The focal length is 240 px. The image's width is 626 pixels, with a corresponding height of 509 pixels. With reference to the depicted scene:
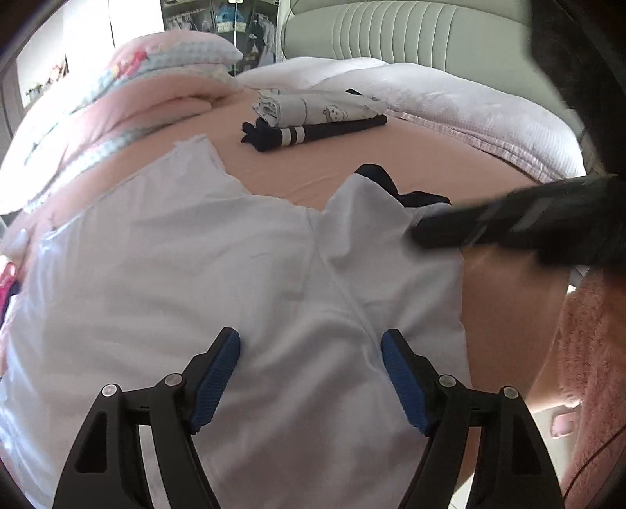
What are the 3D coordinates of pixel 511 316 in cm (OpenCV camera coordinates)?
(13.3, 3.2, 11.7)

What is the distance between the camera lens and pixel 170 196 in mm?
224

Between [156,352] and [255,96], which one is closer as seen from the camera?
[156,352]

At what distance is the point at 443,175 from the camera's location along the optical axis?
0.723ft

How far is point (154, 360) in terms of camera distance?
0.367ft

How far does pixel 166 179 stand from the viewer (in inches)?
10.00

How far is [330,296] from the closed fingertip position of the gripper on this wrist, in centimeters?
2.2

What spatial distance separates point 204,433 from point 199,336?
0.054 meters

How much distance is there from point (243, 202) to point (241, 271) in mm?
68

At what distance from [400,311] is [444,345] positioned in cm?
3.2

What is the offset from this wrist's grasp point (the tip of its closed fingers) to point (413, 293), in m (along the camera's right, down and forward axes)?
(0.060, -0.020, 0.001)

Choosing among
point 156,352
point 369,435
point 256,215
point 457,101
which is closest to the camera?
point 369,435

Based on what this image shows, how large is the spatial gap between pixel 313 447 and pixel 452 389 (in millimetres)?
66

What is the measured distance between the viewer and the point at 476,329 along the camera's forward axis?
0.381ft

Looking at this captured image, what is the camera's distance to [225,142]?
1.040 feet

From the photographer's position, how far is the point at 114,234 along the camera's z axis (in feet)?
0.652

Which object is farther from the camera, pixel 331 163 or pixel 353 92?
pixel 353 92

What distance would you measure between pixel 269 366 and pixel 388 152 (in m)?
0.263

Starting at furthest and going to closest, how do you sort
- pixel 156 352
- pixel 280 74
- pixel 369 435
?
pixel 280 74 → pixel 156 352 → pixel 369 435

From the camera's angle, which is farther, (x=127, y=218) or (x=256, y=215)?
(x=127, y=218)

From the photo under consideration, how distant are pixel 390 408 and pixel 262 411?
6.0 centimetres

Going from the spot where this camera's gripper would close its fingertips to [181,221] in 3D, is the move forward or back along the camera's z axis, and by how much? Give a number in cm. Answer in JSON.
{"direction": "forward", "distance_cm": 5.8}

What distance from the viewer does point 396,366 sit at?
0.093m

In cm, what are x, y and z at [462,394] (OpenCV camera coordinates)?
(5.1, 4.3, 6.1)

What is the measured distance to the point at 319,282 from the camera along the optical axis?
5.46 inches

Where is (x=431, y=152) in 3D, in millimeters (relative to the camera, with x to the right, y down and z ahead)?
(157, -149, 259)

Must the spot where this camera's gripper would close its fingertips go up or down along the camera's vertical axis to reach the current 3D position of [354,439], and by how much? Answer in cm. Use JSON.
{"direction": "down", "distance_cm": 4.5}
